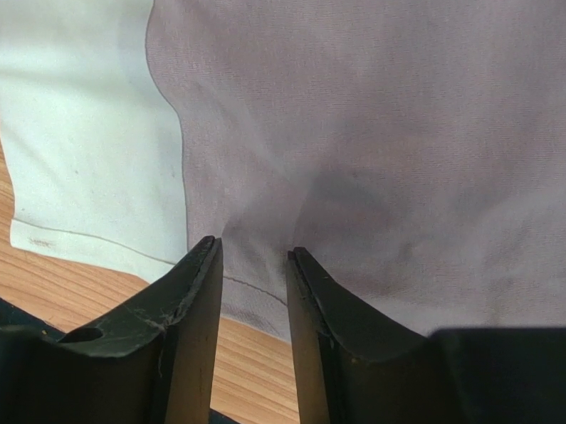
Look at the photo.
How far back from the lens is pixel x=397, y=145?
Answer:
13.4 centimetres.
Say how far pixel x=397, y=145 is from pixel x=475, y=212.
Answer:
3.0 centimetres.
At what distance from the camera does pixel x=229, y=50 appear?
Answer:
13.4 centimetres.
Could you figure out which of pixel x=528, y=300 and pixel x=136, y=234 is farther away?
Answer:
Pixel x=136, y=234.
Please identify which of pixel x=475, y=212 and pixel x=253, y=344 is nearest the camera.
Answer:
Pixel x=475, y=212.
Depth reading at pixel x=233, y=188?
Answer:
15.1 centimetres.
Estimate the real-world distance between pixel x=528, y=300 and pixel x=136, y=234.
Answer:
13.1 centimetres.
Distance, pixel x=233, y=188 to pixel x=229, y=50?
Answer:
4.4 centimetres.
